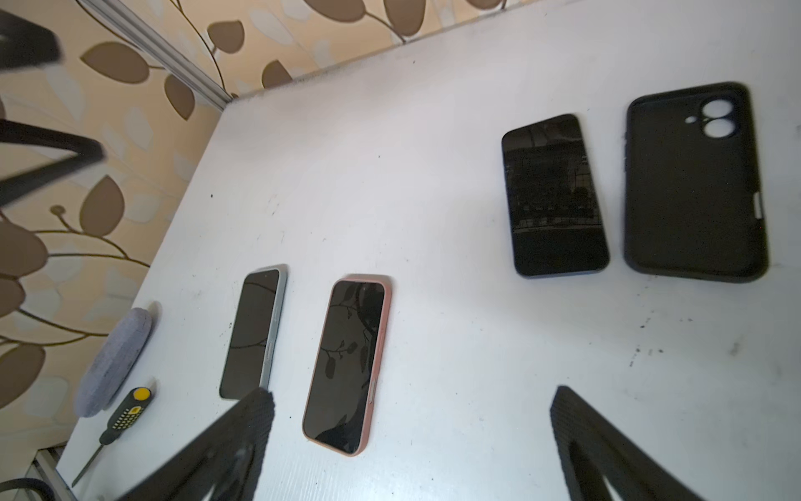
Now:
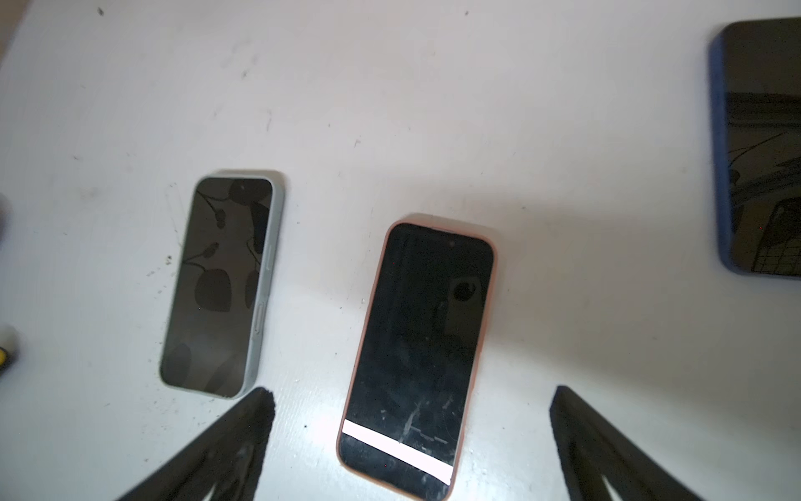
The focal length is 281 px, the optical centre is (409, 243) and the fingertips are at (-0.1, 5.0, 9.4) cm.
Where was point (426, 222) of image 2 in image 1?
[352, 278]
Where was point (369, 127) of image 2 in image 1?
[331, 229]
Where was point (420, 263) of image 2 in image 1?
[348, 303]
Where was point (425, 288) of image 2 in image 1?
[350, 317]
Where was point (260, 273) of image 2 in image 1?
[270, 323]
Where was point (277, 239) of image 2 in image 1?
[282, 302]
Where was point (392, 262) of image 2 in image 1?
[335, 305]
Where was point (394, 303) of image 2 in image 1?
[334, 329]
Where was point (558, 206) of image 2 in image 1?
[424, 255]
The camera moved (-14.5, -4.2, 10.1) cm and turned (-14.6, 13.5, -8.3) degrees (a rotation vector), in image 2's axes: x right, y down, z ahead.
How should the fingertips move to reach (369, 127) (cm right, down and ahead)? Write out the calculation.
Same point in image 1: (331, 229)
Lens distortion: small
With the camera's turn undone = (331, 229) rotated by (14.6, -13.5, 8.3) degrees = (255, 130)
Parallax in x = 255 - 369 = -114 px
Pixels from centre = 255 - 409 = -154 px
Depth = (focal length * move right - pixels from centre * move ahead) / parallax = (281 * (-14.5) - (-154) * 10.1) / (-114) = (-4074.5 - (-1555.4)) / (-114) = -2519.1 / (-114) = 22.1 cm
Right of the camera ~ -3.1 cm
Down from the camera ~ -8.5 cm
Offset = (right, down, depth) - fingertips = (-3.1, -8.5, 22.1) - (-0.1, 5.0, 9.4) = (-3.0, -13.5, 12.7) cm
Would closing now pinch that exact spot? no
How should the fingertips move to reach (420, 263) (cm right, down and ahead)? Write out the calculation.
Same point in image 1: (348, 303)
Lens distortion: small
With the camera's turn undone = (348, 303) rotated by (14.6, -13.5, 8.3) degrees = (272, 217)
Parallax in x = 272 - 420 = -148 px
Pixels from centre = 272 - 409 = -137 px
Depth = (focal length * move right - pixels from centre * move ahead) / parallax = (281 * (-14.5) - (-137) * 10.1) / (-148) = (-4074.5 - (-1383.7)) / (-148) = -2690.8 / (-148) = 18.2 cm
Right of the camera = (x - centre x) * depth / focal length = (420 - 409) * 18.2 / 281 = 0.7 cm
Down from the camera = (y - centre y) * depth / focal length = (263 - 243) * 18.2 / 281 = 1.3 cm
Offset = (right, down, depth) - fingertips = (0.7, 1.3, 18.2) - (-0.1, 5.0, 9.4) = (0.8, -3.7, 8.8) cm
Would closing now pinch that exact spot? no
